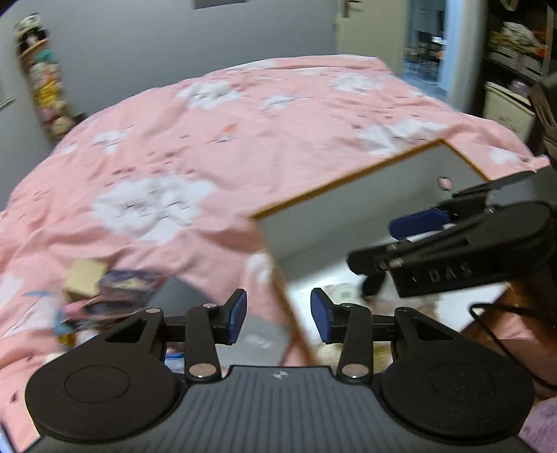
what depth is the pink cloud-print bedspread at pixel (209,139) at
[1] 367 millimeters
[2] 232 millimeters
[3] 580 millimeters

[3] 580 millimeters

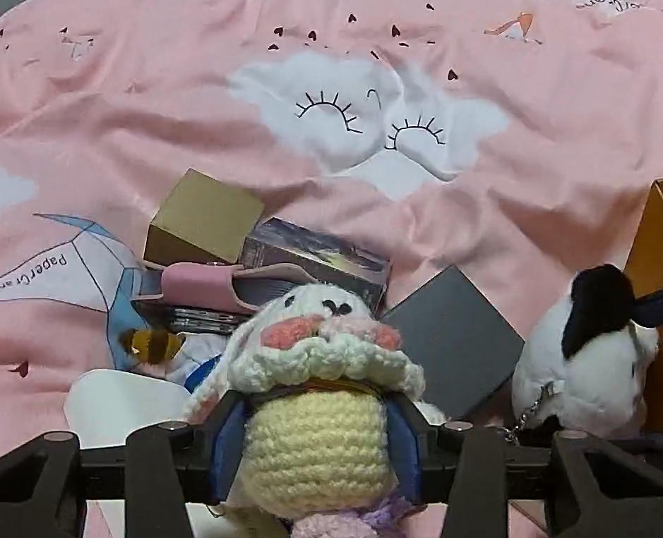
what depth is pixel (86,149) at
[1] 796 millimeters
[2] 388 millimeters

[2] 388 millimeters

